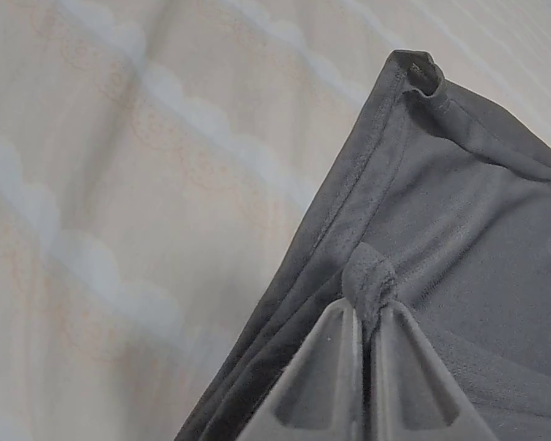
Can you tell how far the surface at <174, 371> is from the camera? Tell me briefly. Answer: Depth: 11.7 centimeters.
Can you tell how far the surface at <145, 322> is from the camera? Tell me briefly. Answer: Depth: 11.9 centimeters.
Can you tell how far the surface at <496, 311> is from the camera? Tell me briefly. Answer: Depth: 15.7 centimeters.
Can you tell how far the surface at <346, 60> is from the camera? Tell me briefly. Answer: Depth: 18.3 centimeters.
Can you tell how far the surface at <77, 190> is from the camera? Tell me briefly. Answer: Depth: 12.0 centimeters.
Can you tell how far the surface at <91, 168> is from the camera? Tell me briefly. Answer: Depth: 12.4 centimeters.
